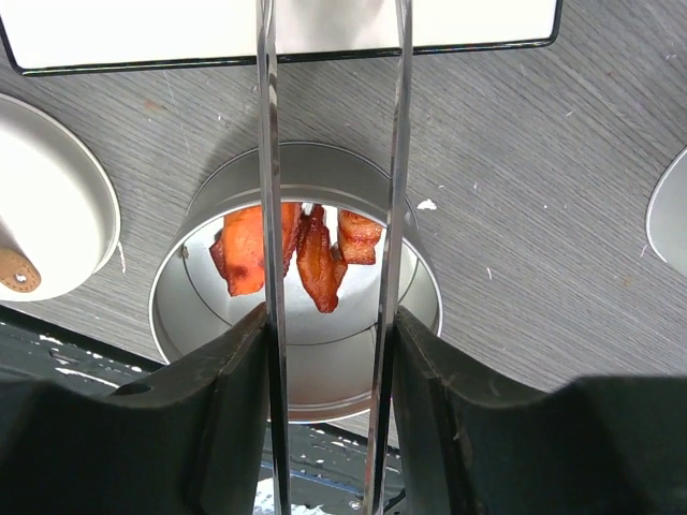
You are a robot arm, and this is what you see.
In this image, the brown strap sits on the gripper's left.
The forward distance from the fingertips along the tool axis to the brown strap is 2.0 in.
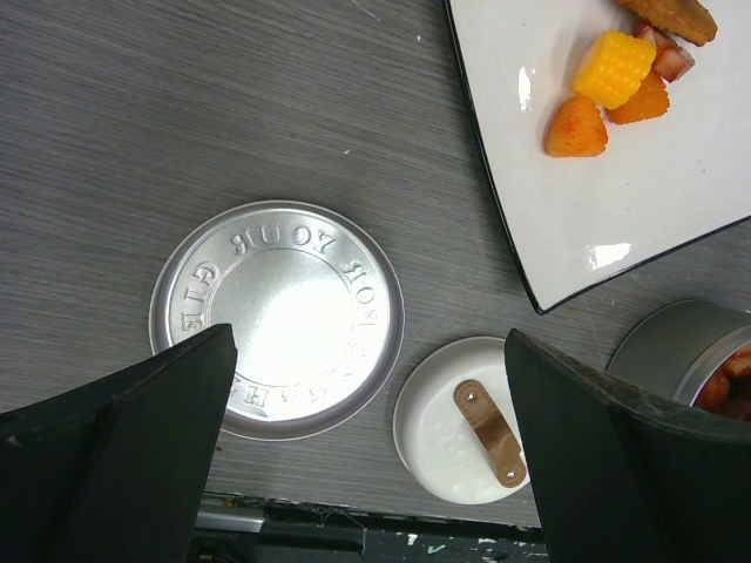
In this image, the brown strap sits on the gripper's right.
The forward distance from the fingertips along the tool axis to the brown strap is 1.3 in.
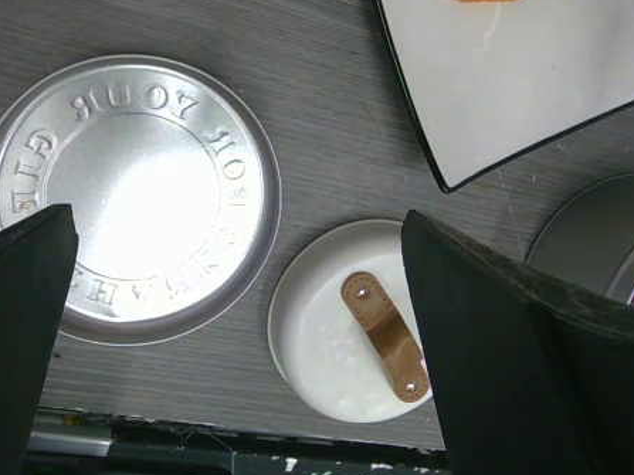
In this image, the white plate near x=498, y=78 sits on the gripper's right.
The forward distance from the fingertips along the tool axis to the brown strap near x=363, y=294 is 1.5 in.
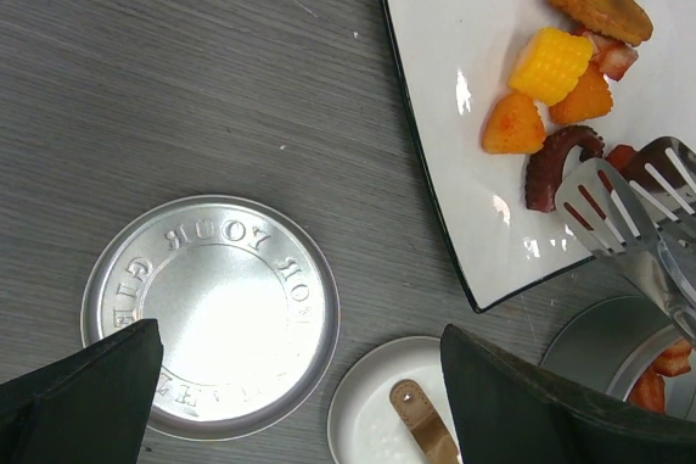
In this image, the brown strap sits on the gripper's right.
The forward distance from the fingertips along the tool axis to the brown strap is 1.5 in.
